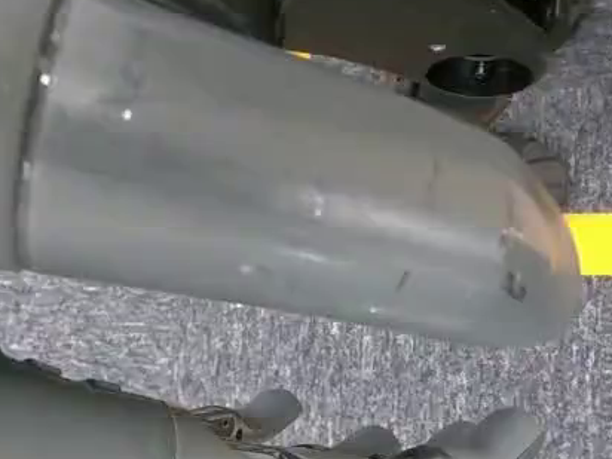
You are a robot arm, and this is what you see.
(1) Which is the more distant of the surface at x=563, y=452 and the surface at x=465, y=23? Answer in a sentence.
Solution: The surface at x=563, y=452 is deeper.
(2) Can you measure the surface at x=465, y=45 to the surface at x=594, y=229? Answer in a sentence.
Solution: I'd say 40.3 cm.
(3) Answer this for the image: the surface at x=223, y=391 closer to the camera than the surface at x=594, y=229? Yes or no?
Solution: no
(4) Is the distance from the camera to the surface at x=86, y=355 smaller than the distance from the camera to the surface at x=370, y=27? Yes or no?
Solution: no
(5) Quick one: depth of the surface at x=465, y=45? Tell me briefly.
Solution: 25.9 cm or so.
